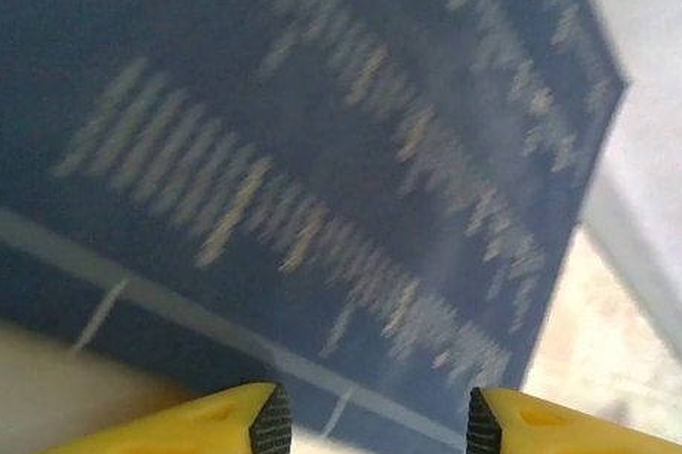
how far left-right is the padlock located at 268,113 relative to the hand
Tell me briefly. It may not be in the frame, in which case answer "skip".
skip
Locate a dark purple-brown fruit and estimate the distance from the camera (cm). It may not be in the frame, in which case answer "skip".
skip
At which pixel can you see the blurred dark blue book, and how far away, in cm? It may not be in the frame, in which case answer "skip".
321,93, 9.0 centimetres
